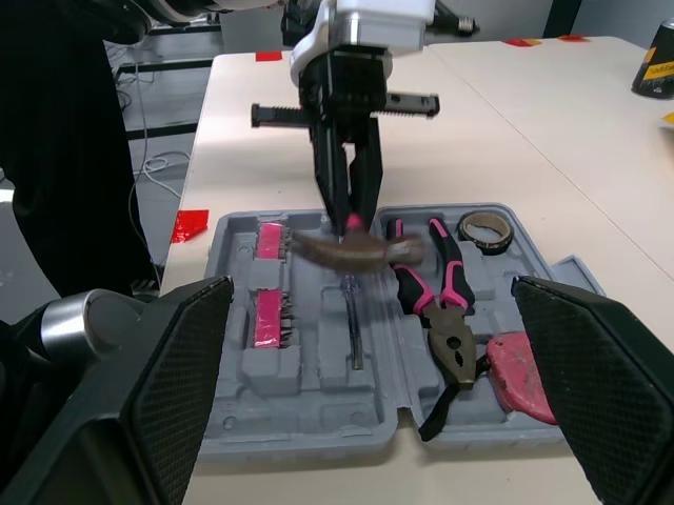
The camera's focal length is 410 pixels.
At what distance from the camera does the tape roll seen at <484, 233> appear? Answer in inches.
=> 13.1 inches.
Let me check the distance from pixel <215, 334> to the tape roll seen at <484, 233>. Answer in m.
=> 0.289 meters.
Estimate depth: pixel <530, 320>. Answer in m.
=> 0.094 meters.
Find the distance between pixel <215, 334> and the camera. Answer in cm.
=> 8.8 centimeters.
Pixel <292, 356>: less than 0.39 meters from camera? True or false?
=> True.
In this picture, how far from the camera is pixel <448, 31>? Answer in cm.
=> 20.7 centimeters.
